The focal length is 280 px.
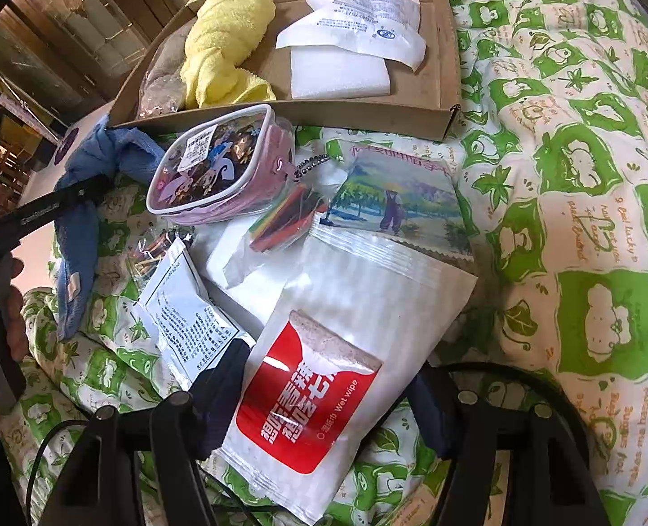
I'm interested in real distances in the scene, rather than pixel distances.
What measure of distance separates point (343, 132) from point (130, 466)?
0.654 ft

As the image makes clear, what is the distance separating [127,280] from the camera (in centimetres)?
17.4

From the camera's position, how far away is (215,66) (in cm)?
15.1

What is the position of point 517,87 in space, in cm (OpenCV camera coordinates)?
(12.2, -11.2, 11.7)

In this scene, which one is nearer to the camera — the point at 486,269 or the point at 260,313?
the point at 486,269

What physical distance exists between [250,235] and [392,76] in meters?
0.151

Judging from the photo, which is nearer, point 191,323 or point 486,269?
point 486,269

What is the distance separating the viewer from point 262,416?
90 millimetres

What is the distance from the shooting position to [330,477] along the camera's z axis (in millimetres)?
78

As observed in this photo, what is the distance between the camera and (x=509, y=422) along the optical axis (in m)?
0.059

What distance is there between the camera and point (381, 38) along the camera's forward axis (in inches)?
5.81

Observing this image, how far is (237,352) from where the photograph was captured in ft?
0.325

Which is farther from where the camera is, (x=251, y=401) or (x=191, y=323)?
(x=191, y=323)

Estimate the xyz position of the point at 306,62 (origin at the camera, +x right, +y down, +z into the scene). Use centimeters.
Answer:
(-1.2, -14.5, 16.2)

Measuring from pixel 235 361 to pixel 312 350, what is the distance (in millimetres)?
30

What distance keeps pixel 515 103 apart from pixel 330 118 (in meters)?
0.117

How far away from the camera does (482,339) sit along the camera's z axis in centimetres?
11.2

